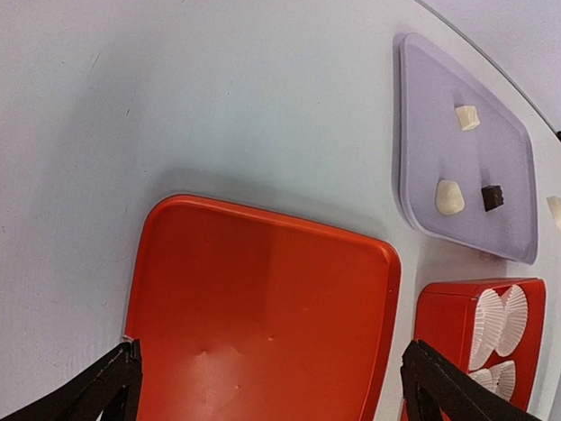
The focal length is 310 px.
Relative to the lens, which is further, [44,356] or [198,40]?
[198,40]

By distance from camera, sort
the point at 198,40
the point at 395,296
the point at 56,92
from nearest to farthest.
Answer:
the point at 56,92
the point at 198,40
the point at 395,296

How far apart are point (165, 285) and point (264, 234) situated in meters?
0.069

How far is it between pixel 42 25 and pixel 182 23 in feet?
0.357

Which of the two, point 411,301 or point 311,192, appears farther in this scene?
point 411,301

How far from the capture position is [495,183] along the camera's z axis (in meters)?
0.317

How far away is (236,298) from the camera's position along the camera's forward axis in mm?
181

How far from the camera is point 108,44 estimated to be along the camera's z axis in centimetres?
16.7

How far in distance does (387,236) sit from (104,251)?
203 mm

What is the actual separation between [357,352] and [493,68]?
481 mm

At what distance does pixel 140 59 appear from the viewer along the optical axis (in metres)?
0.175

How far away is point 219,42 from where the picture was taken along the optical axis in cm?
19.9

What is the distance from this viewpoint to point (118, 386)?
2.97 inches

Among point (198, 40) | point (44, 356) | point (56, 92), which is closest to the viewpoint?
point (44, 356)

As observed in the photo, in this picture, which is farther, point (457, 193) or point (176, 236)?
point (457, 193)

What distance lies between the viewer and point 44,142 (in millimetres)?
145

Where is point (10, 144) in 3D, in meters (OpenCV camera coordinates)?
(-0.168, -0.040, 0.135)

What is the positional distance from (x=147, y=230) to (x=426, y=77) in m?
0.307

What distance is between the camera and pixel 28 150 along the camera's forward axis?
0.141 metres

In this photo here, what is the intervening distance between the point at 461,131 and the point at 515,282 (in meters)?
0.173

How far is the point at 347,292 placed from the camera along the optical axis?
0.212 m

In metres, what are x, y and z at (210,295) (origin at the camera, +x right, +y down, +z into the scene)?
(-0.042, 0.050, 0.175)

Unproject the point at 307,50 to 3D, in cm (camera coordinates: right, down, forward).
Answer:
(2.3, -13.2, 22.9)
